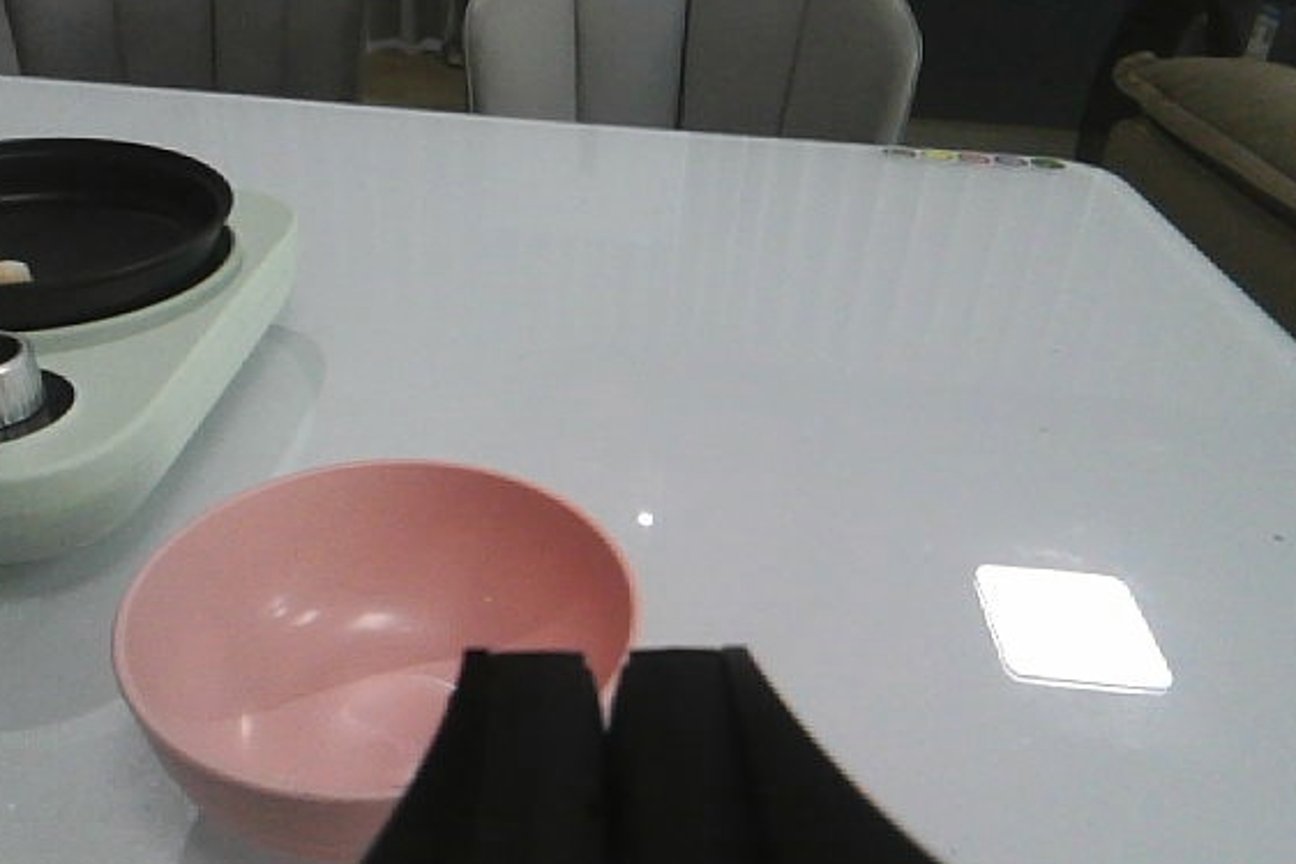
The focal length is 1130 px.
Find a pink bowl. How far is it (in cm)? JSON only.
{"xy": [294, 637], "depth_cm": 33.9}
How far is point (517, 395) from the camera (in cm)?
52.5
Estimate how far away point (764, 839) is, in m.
0.081
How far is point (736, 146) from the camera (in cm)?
87.4
